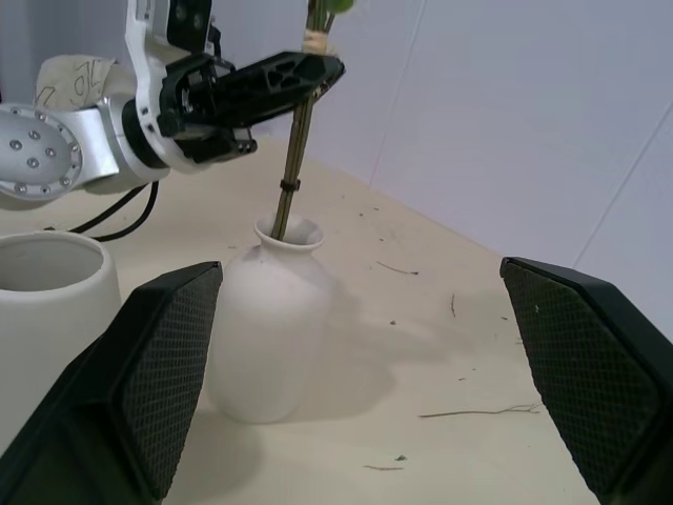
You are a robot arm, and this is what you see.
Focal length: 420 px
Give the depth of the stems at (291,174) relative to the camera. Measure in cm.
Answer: 23.9 centimeters
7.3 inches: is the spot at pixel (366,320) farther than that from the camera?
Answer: Yes
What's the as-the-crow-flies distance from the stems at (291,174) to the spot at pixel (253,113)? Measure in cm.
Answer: 3.9 centimeters
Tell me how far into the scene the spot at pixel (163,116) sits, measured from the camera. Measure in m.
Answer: 0.234 meters
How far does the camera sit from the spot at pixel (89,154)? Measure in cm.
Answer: 25.9 centimeters
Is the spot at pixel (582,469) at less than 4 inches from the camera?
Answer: Yes
